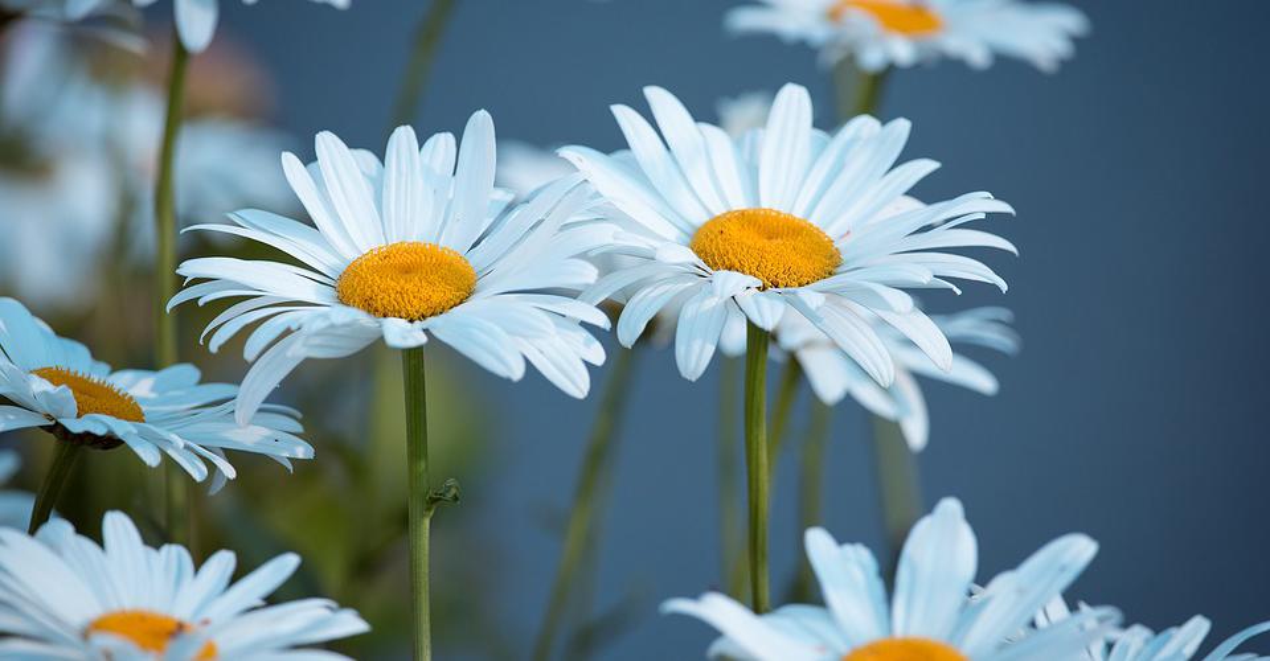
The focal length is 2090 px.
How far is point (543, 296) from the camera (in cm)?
27.4
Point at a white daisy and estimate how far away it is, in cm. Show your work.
Location: (779, 228)
Edges: (561, 152), (1010, 247)
Size in pixels = √((1010 - 561)² + (247 - 152)²) = 459 px
Physical size ≈ 6.5 cm
Distance from the camera = focal length × physical size / size in pixels = 2090 × 6.5 / 459 = 29.6 cm
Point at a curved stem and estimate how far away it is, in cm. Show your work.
Location: (758, 462)
Edges: (753, 324), (761, 612)
Size in pixels = √((761 - 753)² + (612 - 324)²) = 288 px
Physical size ≈ 3.9 cm
Distance from the camera = focal length × physical size / size in pixels = 2090 × 3.9 / 288 = 28.3 cm
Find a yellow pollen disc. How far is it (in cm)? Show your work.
Location: (767, 247)
Edges: (693, 235), (842, 259)
Size in pixels = √((842 - 693)² + (259 - 235)²) = 151 px
Physical size ≈ 2.1 cm
Distance from the camera = focal length × physical size / size in pixels = 2090 × 2.1 / 151 = 29.1 cm
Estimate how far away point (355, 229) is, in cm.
30.0
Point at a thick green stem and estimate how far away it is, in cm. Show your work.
Location: (169, 275)
Edges: (173, 29), (173, 541)
Size in pixels = 541 - 29 = 512 px
Physical size ≈ 8.4 cm
Distance from the camera = focal length × physical size / size in pixels = 2090 × 8.4 / 512 = 34.3 cm
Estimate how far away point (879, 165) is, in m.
0.304
